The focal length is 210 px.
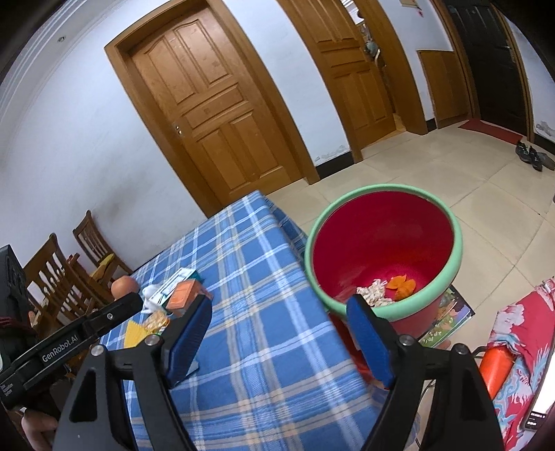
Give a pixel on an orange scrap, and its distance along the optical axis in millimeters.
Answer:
[404, 287], 414 millimeters

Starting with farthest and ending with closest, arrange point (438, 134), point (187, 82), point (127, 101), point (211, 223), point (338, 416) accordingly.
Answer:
point (438, 134)
point (187, 82)
point (127, 101)
point (211, 223)
point (338, 416)

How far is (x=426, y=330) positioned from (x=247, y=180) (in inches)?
69.58

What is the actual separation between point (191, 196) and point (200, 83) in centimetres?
96.9

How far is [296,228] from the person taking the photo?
61.1cm

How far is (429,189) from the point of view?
104.2 cm

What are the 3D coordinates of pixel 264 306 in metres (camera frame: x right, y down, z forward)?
(-0.016, 0.079, 0.251)

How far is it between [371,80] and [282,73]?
3.601 feet

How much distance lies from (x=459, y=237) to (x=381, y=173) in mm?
1409

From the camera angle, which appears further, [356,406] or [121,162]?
[121,162]

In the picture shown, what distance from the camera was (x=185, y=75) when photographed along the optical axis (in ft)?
3.98

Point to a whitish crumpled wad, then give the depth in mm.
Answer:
[373,295], 440 mm

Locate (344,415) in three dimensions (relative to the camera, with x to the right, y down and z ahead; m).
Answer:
(0.054, 0.140, 0.122)

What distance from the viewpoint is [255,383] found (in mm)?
178

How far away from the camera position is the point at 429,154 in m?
1.30

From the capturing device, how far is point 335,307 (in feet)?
0.81

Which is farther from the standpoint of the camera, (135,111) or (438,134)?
(438,134)

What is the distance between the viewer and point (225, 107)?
4.742 feet

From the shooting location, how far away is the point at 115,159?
1.25 m
